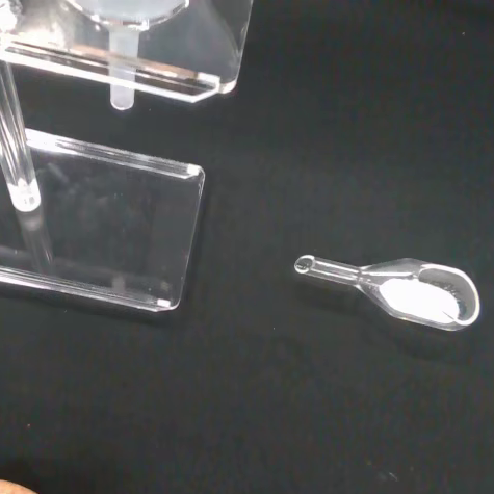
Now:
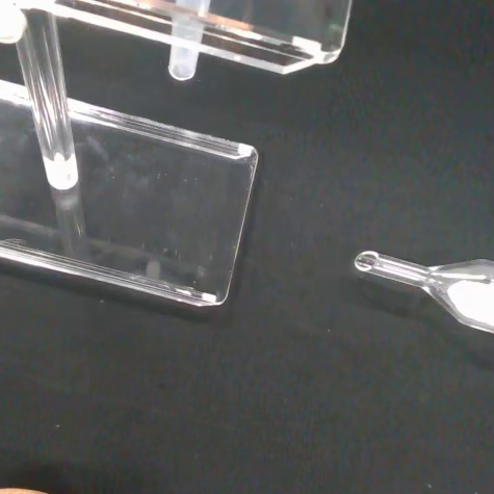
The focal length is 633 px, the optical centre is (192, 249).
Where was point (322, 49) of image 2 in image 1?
[221, 81]
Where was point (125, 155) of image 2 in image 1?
[84, 179]
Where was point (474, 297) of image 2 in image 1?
[403, 293]
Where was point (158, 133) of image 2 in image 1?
[113, 158]
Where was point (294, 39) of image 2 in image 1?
[199, 74]
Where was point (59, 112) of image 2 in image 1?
[19, 143]
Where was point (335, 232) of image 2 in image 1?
[277, 240]
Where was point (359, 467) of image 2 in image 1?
[304, 449]
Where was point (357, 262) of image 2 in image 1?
[296, 266]
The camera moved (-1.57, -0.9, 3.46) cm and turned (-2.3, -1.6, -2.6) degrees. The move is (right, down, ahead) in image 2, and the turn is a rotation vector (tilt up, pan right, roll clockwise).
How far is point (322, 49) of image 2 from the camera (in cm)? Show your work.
In image 1: (221, 81)
Lens distortion: small
Corrected for the turn = (221, 81) rotated by (2.3, 1.6, 2.6) degrees = (247, 55)
Parallax in x = 247 - 322 = -75 px
Pixels from centre = 247 - 192 = 55 px
Depth = (focal length · move right - pixels from centre · move ahead) / parallax = (633 · (-1.57) - 55 · 3.46) / (-75) = (-993.81 - 190.3) / (-75) = -1184.11 / (-75) = 15.8 cm
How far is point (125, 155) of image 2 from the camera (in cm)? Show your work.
In image 1: (84, 179)
Lens distortion: small
Corrected for the turn = (84, 179) rotated by (2.3, 1.6, 2.6) degrees = (105, 149)
Parallax in x = 105 - 125 = -20 px
Pixels from centre = 105 - 192 = -87 px
Depth = (focal length · move right - pixels from centre · move ahead) / parallax = (633 · (-1.57) - (-87) · 3.46) / (-20) = (-993.81 - (-301.02)) / (-20) = -692.79 / (-20) = 34.6 cm
